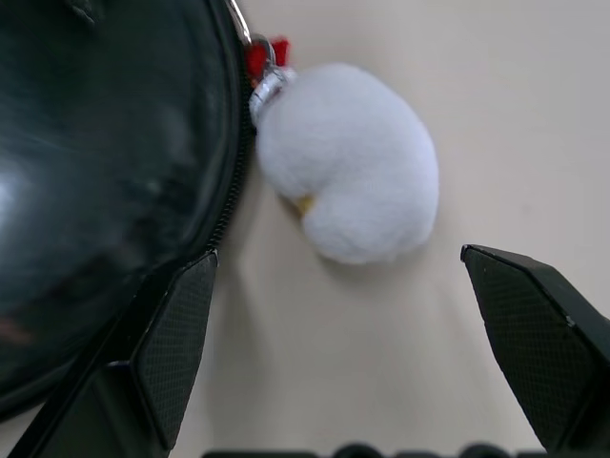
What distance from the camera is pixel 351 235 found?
0.111 meters

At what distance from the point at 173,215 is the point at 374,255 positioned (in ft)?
0.209

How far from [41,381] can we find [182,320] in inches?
2.31

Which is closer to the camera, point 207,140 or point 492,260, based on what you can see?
point 492,260

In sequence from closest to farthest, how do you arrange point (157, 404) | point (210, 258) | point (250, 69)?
point (157, 404), point (210, 258), point (250, 69)

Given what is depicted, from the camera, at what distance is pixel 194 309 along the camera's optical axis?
84mm

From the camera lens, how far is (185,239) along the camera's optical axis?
11.8cm

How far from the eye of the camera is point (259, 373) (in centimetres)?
12.0

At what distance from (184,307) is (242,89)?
0.084 meters

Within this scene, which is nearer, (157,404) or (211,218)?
(157,404)

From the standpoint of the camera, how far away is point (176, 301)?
0.073 metres

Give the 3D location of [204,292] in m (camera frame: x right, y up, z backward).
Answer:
(-0.023, -0.016, -0.092)

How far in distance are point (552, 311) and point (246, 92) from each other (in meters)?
0.110

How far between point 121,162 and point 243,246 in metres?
0.046

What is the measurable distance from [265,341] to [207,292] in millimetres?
37

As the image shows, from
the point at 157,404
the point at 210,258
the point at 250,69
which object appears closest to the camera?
the point at 157,404

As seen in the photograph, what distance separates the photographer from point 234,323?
121 mm

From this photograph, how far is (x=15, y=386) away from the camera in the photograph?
0.099m

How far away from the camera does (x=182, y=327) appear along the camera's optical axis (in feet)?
0.250

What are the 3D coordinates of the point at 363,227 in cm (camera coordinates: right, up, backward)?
(1.8, 0.0, -11.0)

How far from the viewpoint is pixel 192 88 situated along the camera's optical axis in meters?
0.124

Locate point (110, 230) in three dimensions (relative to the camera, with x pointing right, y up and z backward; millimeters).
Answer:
(-57, -1, -113)

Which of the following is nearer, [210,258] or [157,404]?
[157,404]
